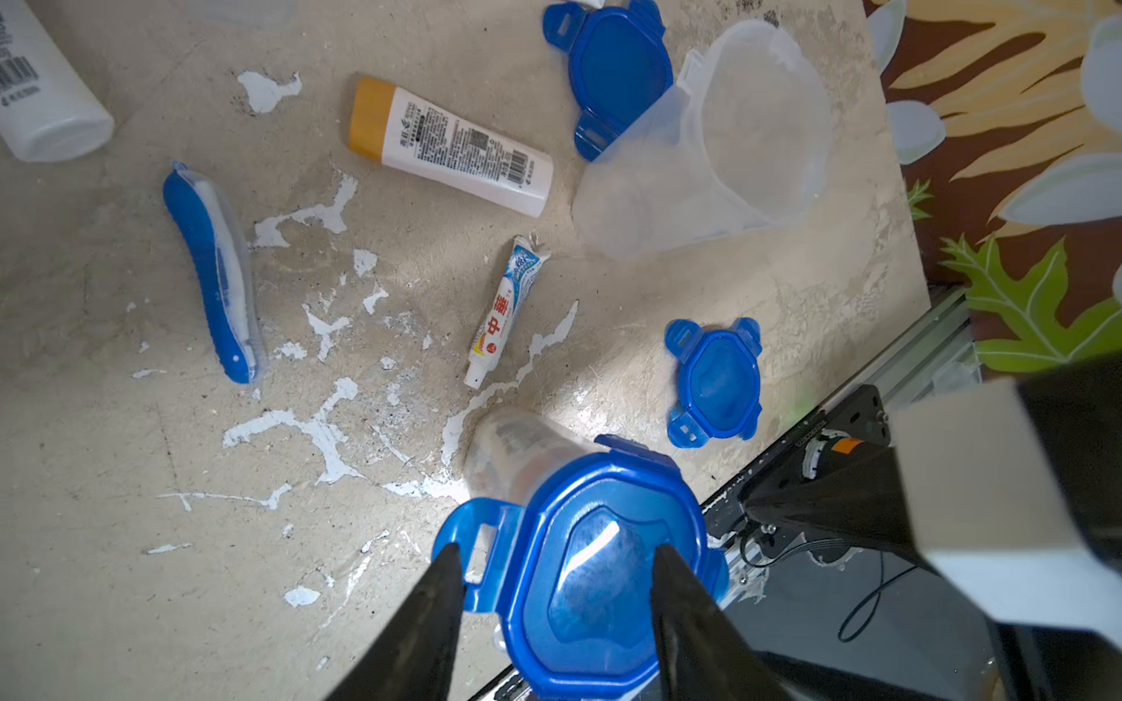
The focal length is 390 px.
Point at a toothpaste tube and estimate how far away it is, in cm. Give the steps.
Location: (523, 264)
Edges: (466, 383), (531, 247)
Apparent size = √((531 - 466)² + (383 - 247)²) = 151 px
Actual size ≈ 9.4 cm
Depth = focal length · actual size / apparent size = 390 · 9.4 / 151 = 24.3 cm
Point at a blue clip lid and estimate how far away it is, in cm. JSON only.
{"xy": [621, 74], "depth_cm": 29.3}
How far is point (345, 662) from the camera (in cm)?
24.5
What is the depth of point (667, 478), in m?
0.150
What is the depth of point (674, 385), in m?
0.331
